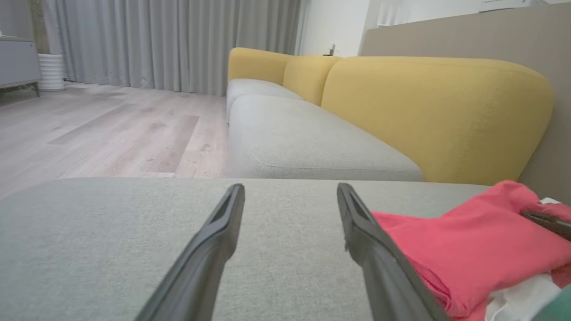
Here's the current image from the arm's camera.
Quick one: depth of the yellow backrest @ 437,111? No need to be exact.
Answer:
0.7 m
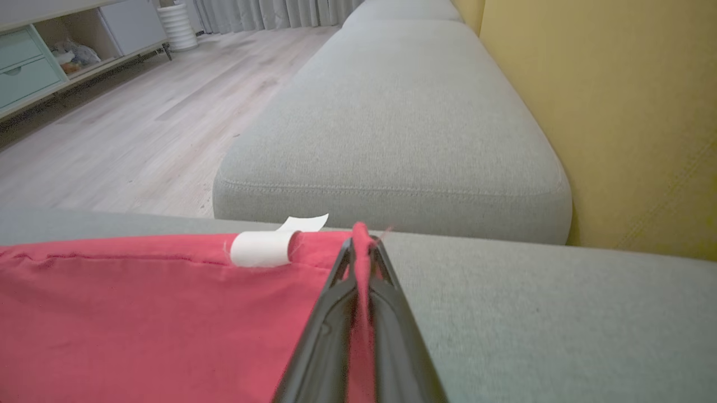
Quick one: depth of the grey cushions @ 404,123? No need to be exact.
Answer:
0.4 m
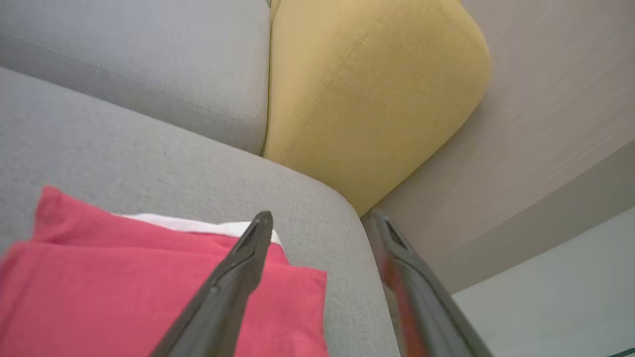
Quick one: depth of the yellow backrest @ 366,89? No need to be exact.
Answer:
0.4 m
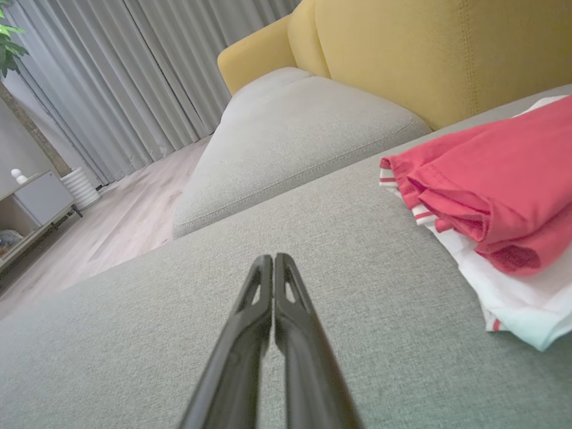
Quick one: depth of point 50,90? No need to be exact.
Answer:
3.3 m
